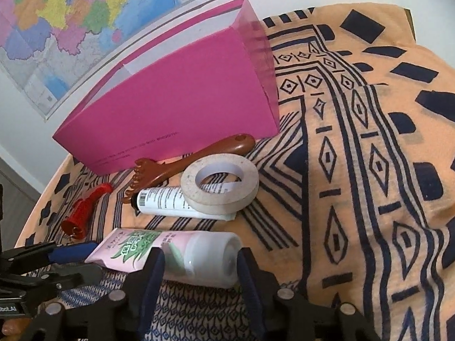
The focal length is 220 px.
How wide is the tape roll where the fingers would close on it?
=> 5.8 cm
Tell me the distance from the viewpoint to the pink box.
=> 15.7 cm
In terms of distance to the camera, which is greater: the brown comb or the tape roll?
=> the brown comb
